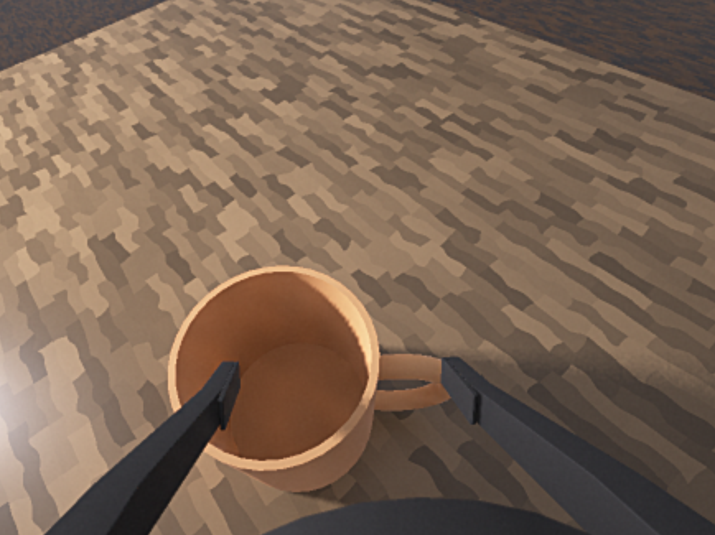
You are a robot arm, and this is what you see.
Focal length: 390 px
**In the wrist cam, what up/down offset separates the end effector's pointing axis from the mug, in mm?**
down by 42

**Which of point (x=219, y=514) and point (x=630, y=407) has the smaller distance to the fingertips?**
point (x=219, y=514)

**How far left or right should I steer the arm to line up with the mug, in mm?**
left by 20

